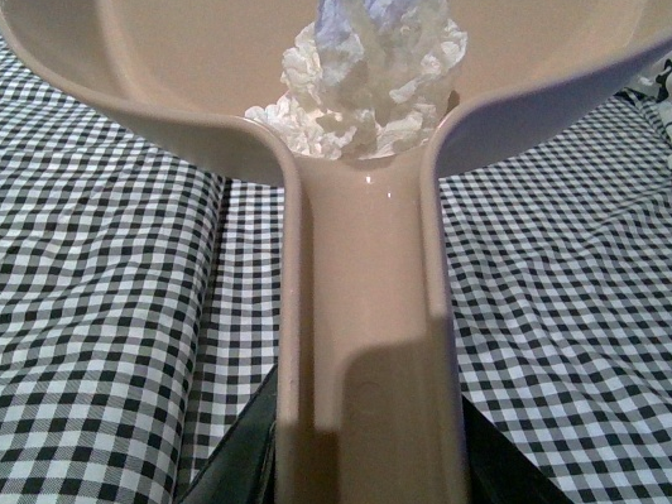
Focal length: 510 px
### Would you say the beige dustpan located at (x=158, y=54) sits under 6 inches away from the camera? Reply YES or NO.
NO.

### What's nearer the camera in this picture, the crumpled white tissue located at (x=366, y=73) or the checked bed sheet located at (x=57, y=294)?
The crumpled white tissue.

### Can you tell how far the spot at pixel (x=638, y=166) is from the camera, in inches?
31.4 inches.

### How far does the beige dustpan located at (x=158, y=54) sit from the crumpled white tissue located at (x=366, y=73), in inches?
4.0 inches.

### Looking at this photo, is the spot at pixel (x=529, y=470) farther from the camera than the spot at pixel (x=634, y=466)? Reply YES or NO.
NO.

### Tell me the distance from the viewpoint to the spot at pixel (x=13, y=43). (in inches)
5.0 inches.

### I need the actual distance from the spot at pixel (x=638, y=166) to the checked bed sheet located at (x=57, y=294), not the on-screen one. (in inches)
32.0 inches.

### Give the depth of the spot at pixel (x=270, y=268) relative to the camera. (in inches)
22.4 inches.

